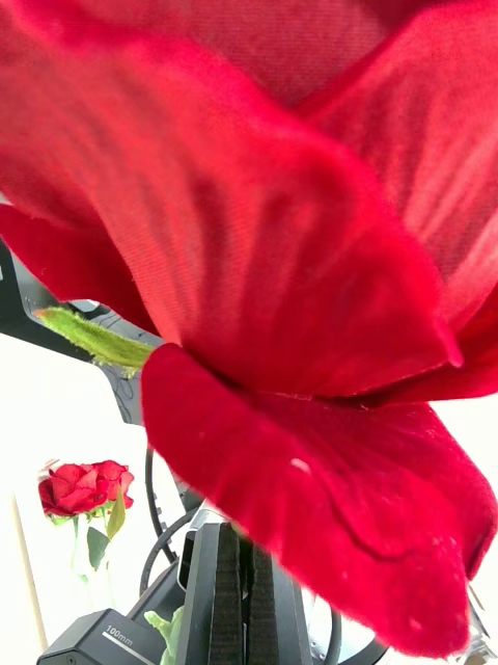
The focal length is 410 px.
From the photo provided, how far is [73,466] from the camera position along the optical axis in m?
0.55

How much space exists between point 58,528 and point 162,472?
226 millimetres

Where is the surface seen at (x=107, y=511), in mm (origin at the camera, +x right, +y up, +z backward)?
(-196, -252, -570)

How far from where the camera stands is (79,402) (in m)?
0.78

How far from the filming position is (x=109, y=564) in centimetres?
60.1

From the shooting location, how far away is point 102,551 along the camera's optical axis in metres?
0.53

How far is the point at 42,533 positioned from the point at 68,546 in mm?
73

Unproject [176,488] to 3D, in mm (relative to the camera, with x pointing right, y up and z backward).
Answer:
(-126, -281, -730)

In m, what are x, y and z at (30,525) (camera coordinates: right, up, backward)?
(-0.253, -0.225, -0.471)

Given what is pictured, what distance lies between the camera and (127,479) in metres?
0.62

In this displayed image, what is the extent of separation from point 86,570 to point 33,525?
123 millimetres

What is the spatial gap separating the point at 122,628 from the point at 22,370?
56.9 cm

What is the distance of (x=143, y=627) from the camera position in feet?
0.58

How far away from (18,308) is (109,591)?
1.68m

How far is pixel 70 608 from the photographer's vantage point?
1.628 ft

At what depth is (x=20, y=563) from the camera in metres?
0.47

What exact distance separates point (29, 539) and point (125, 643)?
0.38m

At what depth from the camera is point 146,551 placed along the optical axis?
2.238 ft
